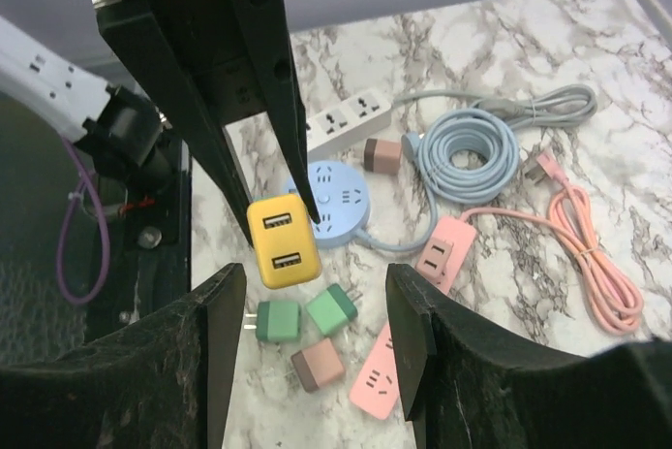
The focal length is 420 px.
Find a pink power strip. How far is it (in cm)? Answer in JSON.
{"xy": [374, 391], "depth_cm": 41.0}
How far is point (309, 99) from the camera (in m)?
0.616
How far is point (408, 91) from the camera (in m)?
0.605
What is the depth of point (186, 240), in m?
0.532
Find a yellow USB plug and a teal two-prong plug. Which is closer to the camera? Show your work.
Yellow USB plug: at (289, 262), depth: about 18.3 cm
Teal two-prong plug: at (331, 308), depth: about 45.0 cm
Comparison: 18.3 < 45.0
Answer: yellow USB plug
